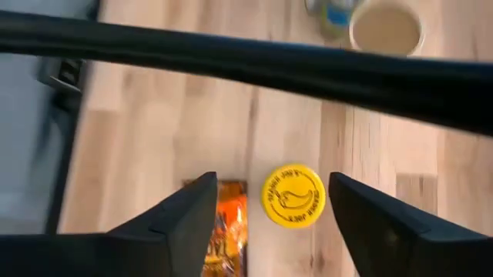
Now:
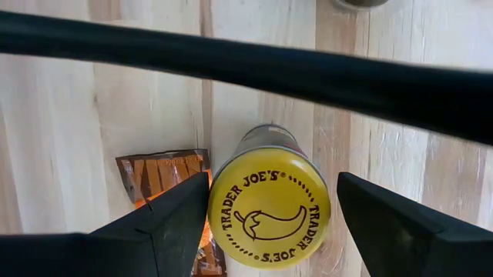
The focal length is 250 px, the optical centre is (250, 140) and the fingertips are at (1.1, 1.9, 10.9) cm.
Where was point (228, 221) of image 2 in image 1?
[271, 195]
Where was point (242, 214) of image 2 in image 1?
[279, 192]
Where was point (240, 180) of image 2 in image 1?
[279, 173]
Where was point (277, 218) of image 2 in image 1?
[297, 195]
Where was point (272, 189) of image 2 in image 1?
[295, 180]
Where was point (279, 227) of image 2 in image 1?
[297, 200]
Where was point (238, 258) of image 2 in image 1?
[274, 219]
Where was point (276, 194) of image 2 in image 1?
[299, 180]
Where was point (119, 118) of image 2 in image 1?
[189, 153]
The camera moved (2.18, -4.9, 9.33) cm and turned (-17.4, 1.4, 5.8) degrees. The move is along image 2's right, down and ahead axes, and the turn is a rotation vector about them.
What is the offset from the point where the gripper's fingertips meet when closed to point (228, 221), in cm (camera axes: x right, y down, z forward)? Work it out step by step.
In image 1: (271, 195)
Lens distortion: small
Corrected for the turn = (271, 195) rotated by (17.4, -1.4, -5.8) degrees = (266, 116)
Disparity in y = 116 - 221 = -105 px
Pixels from centre = 116 - 140 = -24 px
Depth = (focal length * move down - pixels from centre * move ahead) / disparity = (250 * (-4.9) - (-24) * 9.33) / (-105) = (-1225 - (-223.92)) / (-105) = -1001.08 / (-105) = 9.5 cm
Right of the camera = (x - centre x) * depth / focal length = (228 - 250) * 9.5 / 250 = -0.8 cm
Down from the camera = (y - centre y) * depth / focal length = (221 - 140) * 9.5 / 250 = 3.1 cm
From the fingertips = (right, down, depth) - fingertips = (-0.8, 3.1, 9.5) - (1.1, 1.9, 10.9) = (-1.9, 1.2, -1.4) cm
Would closing now pinch that exact spot? yes
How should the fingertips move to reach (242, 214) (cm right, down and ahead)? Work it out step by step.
In image 1: (279, 192)
Lens distortion: small
Corrected for the turn = (279, 192) rotated by (17.4, -1.4, -5.8) degrees = (274, 113)
Disparity in y = 113 - 214 = -101 px
Pixels from centre = 113 - 140 = -27 px
Depth = (focal length * move down - pixels from centre * move ahead) / disparity = (250 * (-4.9) - (-27) * 9.33) / (-101) = (-1225 - (-251.91)) / (-101) = -973.09 / (-101) = 9.6 cm
Right of the camera = (x - centre x) * depth / focal length = (242 - 250) * 9.6 / 250 = -0.3 cm
Down from the camera = (y - centre y) * depth / focal length = (214 - 140) * 9.6 / 250 = 2.8 cm
From the fingertips = (right, down, depth) - fingertips = (-0.3, 2.8, 9.6) - (1.1, 1.9, 10.9) = (-1.4, 0.9, -1.3) cm
Would closing now pinch that exact spot? yes
